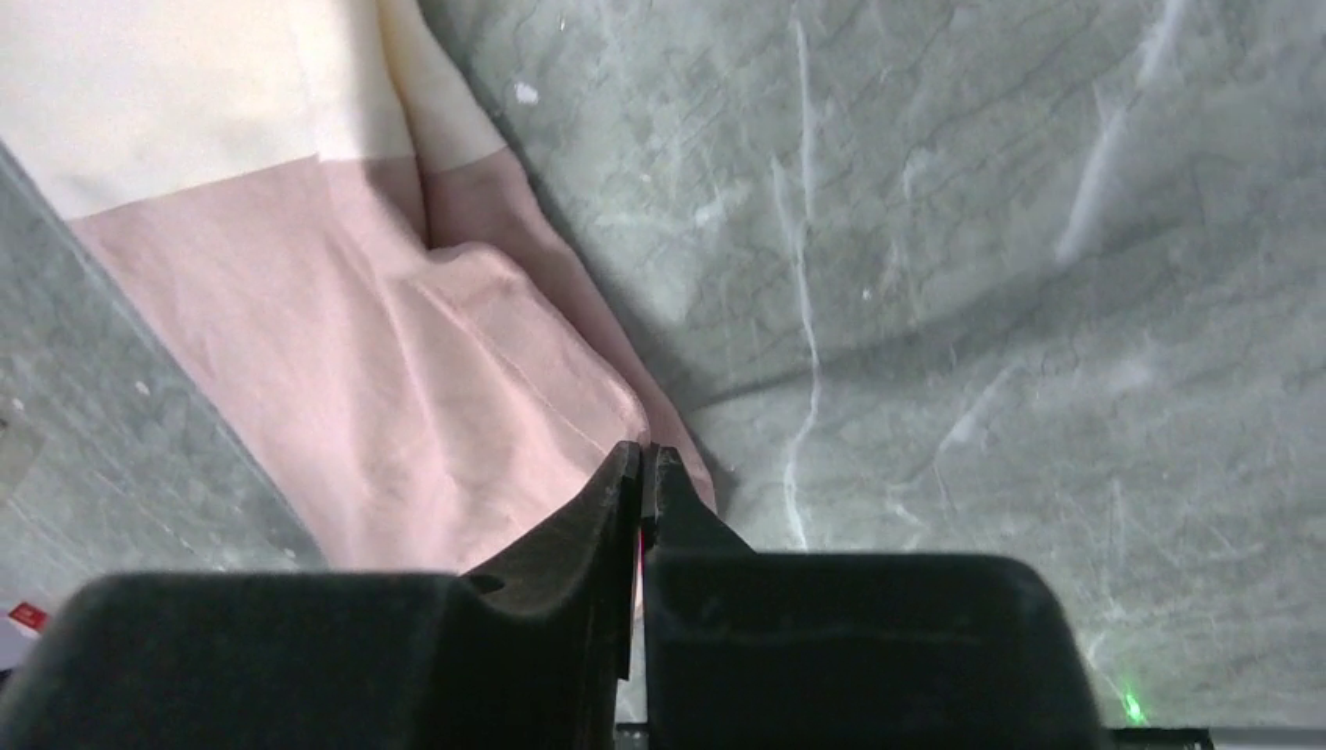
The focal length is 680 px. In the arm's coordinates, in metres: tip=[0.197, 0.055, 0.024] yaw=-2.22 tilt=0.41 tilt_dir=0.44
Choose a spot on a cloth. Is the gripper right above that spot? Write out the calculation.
Cloth: pixel (260, 149)
Where the gripper would land: (676, 410)
Offset right in the image ≈ -0.099 m
Offset up in the image ≈ 0.053 m
Image right, in the arm's axes = (cos(yaw), sin(yaw)) = (cos(-2.22), sin(-2.22)) = (-0.605, -0.797)
Image up, in the arm's axes = (-sin(yaw), cos(yaw)) = (0.797, -0.605)
Move = offset right × image right + offset up × image up = -0.099 × (-0.605, -0.797) + 0.053 × (0.797, -0.605) = (0.102, 0.047) m
Target = tip + move = (0.197, 0.055) + (0.102, 0.047) = (0.299, 0.102) m
Length of the move = √(0.102² + 0.047²) = 0.112 m
Lined up (within 0.02 m)? 0.112 ≥ 0.02, so no
